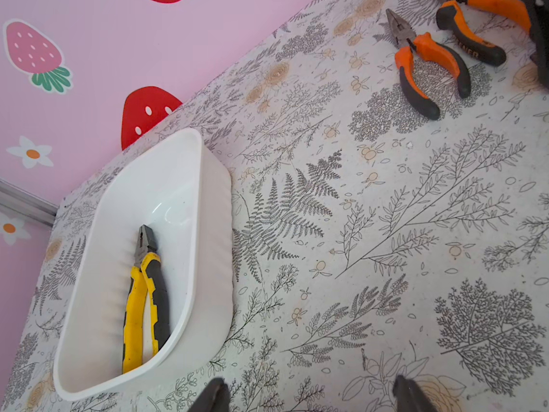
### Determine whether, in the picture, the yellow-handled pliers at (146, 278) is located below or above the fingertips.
above

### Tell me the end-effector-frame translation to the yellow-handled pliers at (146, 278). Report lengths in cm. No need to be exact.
18 centimeters to the left, 13 centimeters down, 21 centimeters forward

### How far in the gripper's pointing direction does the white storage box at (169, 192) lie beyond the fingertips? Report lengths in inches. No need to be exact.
around 12 inches

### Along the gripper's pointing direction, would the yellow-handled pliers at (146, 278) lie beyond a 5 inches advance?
yes

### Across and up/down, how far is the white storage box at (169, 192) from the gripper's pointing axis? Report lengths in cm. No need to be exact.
19 centimeters to the left, 8 centimeters down

